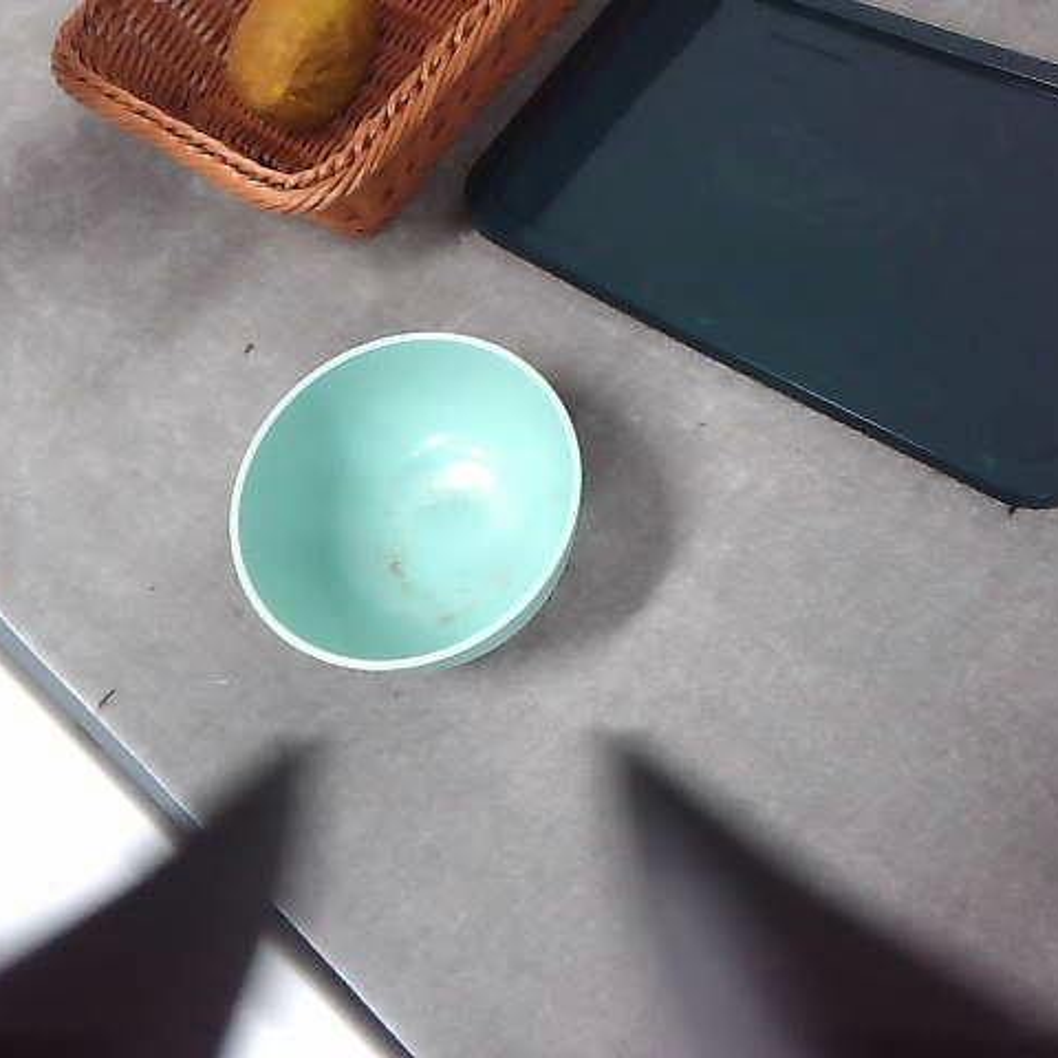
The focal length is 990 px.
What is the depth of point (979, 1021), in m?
0.066
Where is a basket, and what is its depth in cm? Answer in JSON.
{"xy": [139, 60], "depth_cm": 47.5}
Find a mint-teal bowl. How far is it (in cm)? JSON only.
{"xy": [404, 501], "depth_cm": 37.9}
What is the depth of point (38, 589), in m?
0.417
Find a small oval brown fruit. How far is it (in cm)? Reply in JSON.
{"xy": [300, 54], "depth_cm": 42.3}
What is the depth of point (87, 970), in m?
0.074
